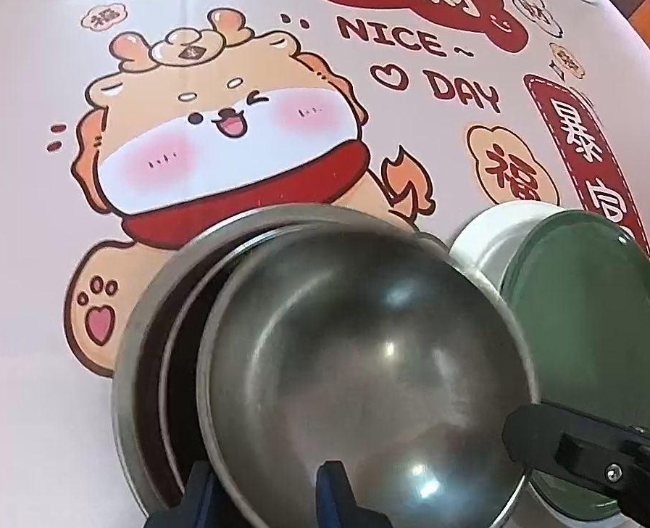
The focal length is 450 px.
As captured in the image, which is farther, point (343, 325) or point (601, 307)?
point (601, 307)

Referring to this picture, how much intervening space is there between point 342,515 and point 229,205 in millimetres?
175

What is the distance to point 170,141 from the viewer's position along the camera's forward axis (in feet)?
0.779

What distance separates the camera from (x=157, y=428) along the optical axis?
0.127 m

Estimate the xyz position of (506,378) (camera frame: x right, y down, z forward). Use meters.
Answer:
(0.064, 0.036, 0.142)

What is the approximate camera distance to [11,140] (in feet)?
0.705

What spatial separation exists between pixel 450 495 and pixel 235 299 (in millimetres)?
94

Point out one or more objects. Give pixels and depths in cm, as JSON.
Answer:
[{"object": "shiny steel bowl", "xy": [365, 379], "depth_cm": 14.7}, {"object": "green plate", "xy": [589, 336], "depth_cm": 21.9}, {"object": "white plate", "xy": [481, 233], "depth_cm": 24.3}]

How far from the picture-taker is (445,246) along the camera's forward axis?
0.839 ft

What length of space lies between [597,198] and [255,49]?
29.3 cm

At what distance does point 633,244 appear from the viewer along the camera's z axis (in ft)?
0.800

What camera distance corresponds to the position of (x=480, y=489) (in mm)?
128

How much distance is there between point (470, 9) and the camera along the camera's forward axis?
1.338 ft

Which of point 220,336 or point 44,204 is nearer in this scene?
point 220,336

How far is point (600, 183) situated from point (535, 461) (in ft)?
1.055

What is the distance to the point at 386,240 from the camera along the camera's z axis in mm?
149

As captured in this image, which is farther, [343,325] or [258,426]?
[343,325]

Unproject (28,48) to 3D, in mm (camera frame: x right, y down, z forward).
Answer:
(-203, -175, 249)
